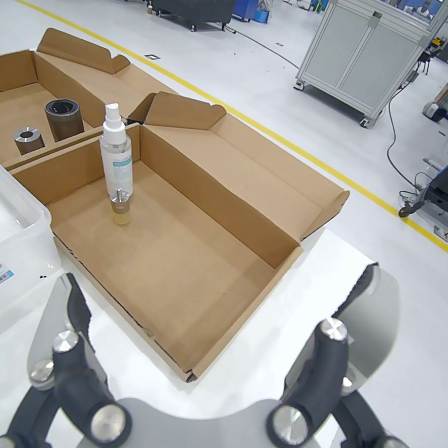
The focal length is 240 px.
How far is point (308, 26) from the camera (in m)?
5.432
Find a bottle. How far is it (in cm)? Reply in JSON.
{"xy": [115, 145], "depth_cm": 30.9}
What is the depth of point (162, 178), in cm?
43.2
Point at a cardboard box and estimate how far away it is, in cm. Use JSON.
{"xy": [224, 208], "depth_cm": 38.3}
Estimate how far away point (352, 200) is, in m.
1.677
